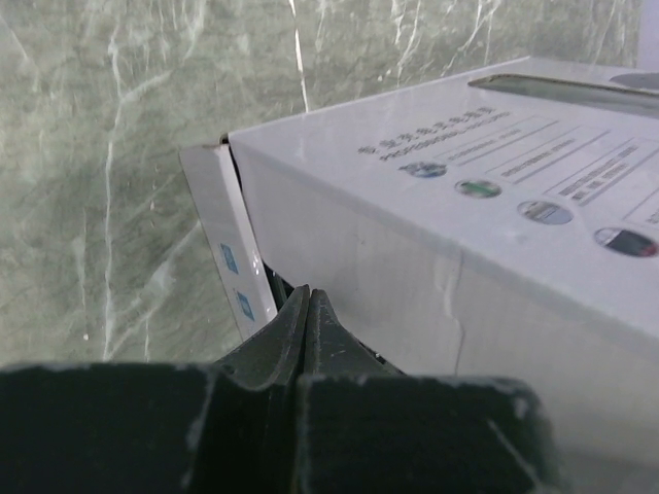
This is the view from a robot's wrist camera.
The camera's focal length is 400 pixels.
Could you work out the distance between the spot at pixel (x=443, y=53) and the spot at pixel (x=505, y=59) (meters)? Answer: about 0.094 meters
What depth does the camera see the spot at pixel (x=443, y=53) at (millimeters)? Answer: about 334 millimeters
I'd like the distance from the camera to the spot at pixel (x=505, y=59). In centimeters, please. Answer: about 38.7 centimeters
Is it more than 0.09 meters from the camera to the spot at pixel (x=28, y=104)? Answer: yes
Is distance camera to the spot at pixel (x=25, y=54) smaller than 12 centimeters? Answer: no
